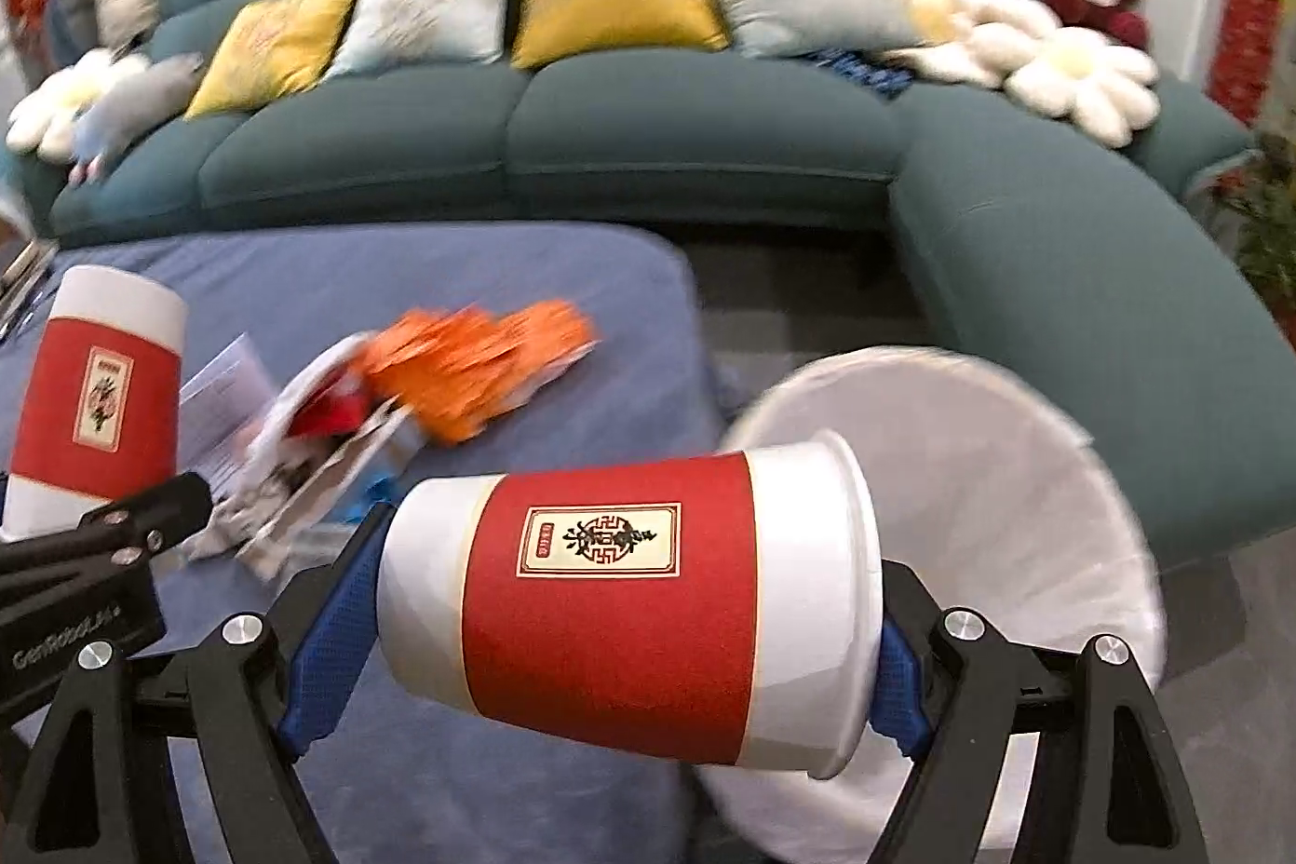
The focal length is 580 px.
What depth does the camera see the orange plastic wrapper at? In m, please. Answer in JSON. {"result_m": 0.36}
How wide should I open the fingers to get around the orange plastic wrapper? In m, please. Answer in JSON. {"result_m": 0.08}
